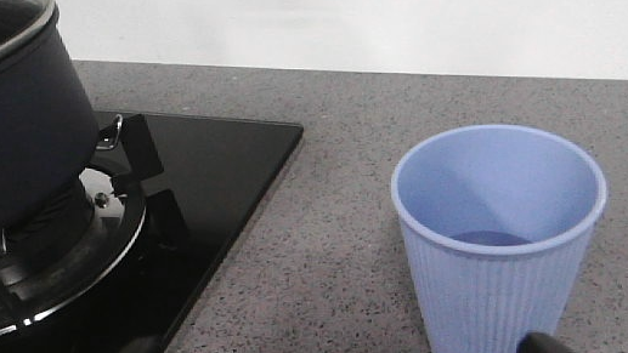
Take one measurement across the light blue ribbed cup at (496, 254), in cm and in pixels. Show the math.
Real span: about 7.3 cm
Edges: (398, 216), (573, 284)
Span in pixels = sqrt((573 - 398)^2 + (284 - 216)^2) = 188 px
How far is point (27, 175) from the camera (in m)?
0.322
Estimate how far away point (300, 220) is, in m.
0.408
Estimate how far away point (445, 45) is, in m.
0.515
